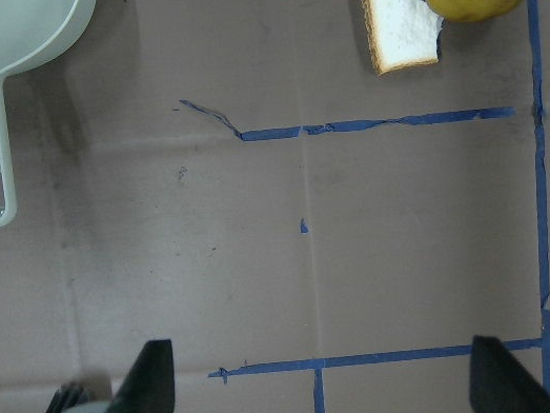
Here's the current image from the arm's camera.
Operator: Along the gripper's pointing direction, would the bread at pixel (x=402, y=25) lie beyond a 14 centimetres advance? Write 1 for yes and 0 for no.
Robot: 1
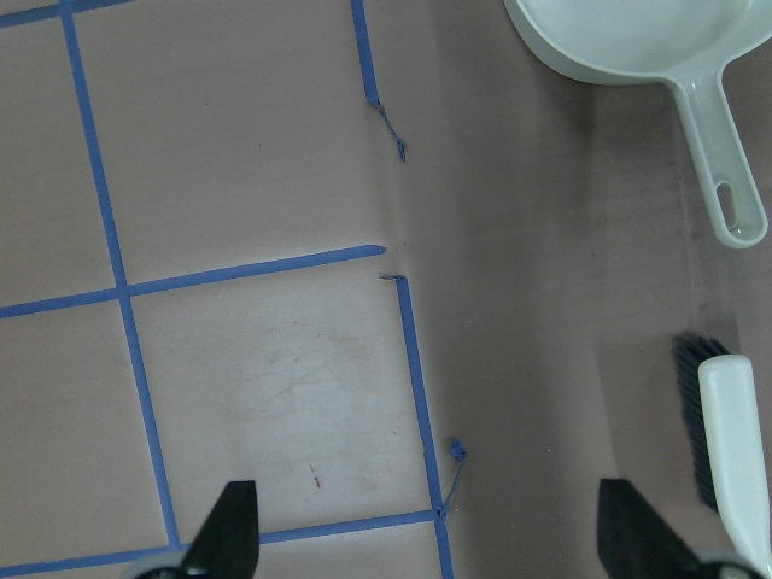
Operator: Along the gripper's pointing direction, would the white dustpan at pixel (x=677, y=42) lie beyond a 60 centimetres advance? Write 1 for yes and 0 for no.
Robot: 0
